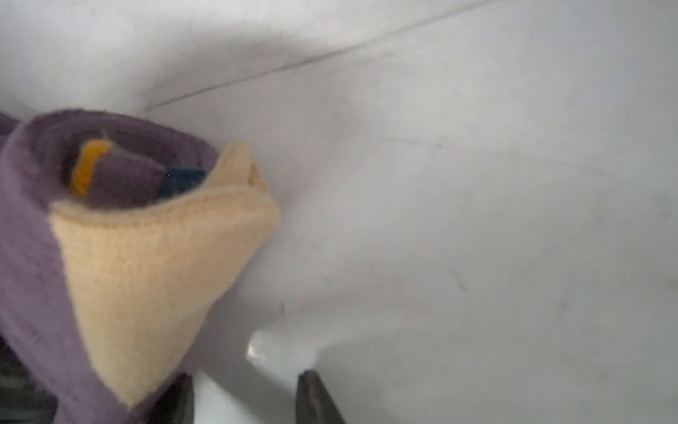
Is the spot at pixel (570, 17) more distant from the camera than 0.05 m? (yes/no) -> Yes.
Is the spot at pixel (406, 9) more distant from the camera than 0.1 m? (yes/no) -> No.
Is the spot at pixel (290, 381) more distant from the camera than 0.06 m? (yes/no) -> Yes.
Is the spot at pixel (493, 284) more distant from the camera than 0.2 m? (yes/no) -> No.
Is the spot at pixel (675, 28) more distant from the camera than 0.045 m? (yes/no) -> Yes.
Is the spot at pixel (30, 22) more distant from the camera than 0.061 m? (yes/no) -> Yes.
